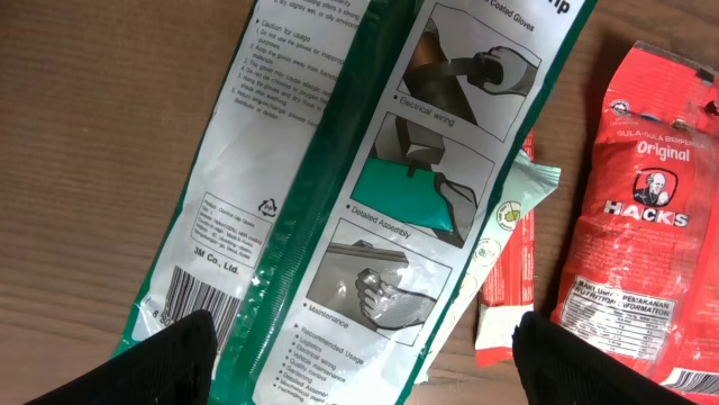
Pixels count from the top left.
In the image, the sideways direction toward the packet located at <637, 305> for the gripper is right.
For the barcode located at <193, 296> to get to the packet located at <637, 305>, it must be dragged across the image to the right.
